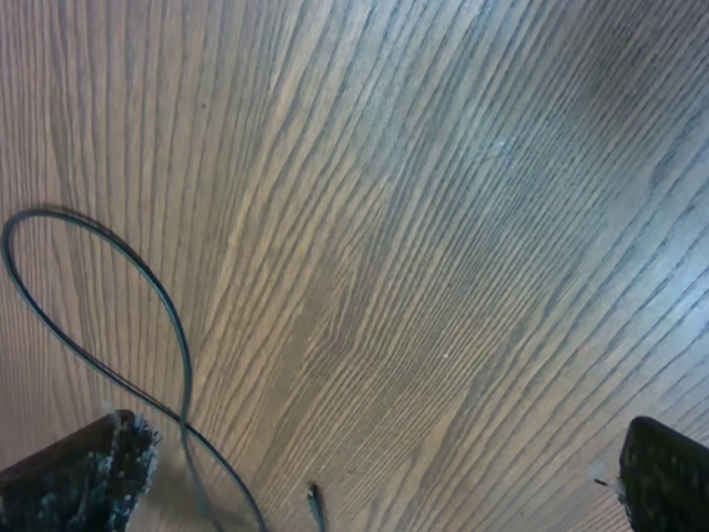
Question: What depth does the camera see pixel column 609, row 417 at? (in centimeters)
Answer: Approx. 25.7 cm.

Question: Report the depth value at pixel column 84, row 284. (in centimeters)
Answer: Approx. 35.1 cm.

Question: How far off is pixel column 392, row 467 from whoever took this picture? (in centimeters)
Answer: Approx. 34.1 cm.

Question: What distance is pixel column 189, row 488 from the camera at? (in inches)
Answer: Approx. 17.7 in.

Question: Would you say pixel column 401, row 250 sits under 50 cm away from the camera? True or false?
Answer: True.

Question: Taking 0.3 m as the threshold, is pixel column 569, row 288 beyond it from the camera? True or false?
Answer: False.

